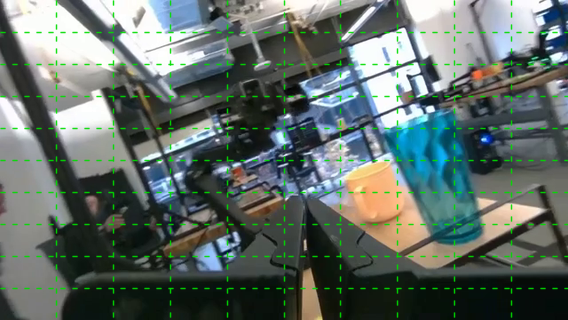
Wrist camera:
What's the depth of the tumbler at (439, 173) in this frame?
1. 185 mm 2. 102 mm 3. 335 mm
3. 335 mm
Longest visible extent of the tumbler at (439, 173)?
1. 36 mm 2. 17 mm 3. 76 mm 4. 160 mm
4. 160 mm
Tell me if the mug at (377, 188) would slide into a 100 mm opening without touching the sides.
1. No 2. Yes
2. Yes
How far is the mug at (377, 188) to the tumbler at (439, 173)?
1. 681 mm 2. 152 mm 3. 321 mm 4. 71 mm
2. 152 mm
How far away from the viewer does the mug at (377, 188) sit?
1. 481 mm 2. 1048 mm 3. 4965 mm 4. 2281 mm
1. 481 mm
